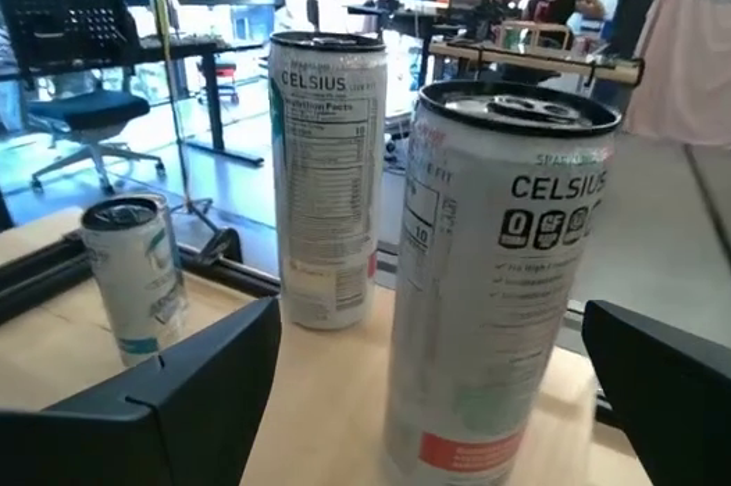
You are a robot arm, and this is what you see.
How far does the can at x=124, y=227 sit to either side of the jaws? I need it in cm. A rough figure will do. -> left: 22 cm
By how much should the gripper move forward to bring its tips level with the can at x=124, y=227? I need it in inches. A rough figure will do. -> 9 in
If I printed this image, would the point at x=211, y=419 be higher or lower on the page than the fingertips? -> lower
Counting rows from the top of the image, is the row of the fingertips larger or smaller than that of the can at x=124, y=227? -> larger
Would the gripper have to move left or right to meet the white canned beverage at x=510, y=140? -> right
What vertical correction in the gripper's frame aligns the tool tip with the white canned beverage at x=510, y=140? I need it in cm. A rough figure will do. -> up: 4 cm
